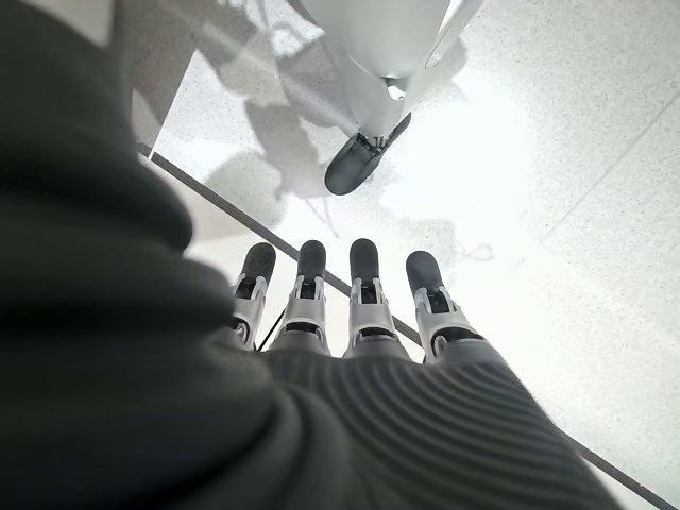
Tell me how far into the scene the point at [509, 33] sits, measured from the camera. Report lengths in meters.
about 0.461m
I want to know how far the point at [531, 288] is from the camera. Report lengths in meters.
about 0.528m
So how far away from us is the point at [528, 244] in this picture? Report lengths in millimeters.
about 511mm
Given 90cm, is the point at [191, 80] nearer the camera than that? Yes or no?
yes
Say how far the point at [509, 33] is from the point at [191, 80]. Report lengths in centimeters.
about 50.9cm
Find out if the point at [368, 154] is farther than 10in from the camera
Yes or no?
yes
